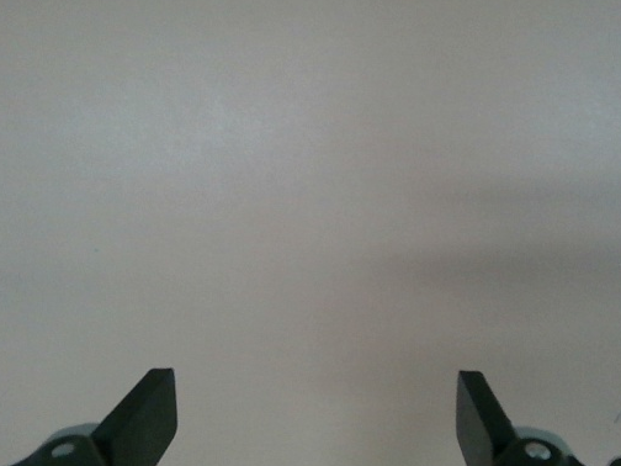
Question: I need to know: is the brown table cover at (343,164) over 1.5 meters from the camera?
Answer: No.

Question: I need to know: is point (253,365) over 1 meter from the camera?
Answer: No.

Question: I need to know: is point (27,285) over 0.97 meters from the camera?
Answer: No.

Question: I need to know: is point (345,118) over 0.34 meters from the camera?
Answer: Yes.

